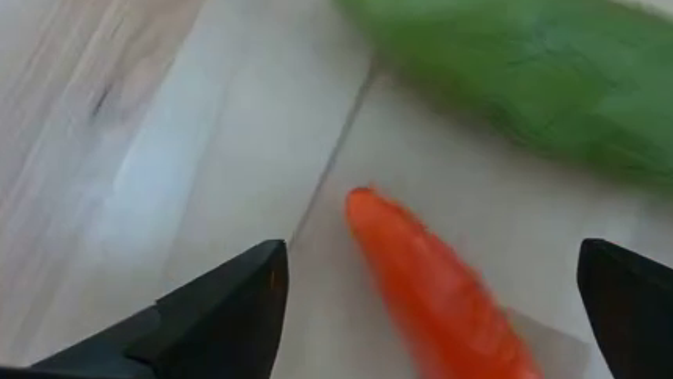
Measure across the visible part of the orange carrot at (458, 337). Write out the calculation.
True span ≈ 2.5 cm
Edge pixels: (418, 368), (499, 307)
Apparent span = sqrt((499 - 418)^2 + (368 - 307)^2) = 101 px
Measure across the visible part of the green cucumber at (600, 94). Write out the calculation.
True span ≈ 4.0 cm
Edge pixels: (574, 162), (636, 3)
Apparent span = sqrt((636 - 574)^2 + (162 - 3)^2) = 171 px
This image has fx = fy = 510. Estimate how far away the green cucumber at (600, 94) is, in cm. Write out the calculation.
Distance from the camera = focal length * true span / apparent span = 510 * 4.0 / 171 = 11.9 cm
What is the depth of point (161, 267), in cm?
11.9
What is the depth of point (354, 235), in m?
0.120
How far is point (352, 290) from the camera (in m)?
0.129
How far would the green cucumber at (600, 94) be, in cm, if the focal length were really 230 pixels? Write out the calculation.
Distance from the camera = focal length * true span / apparent span = 230 * 4.0 / 171 = 5.4 cm
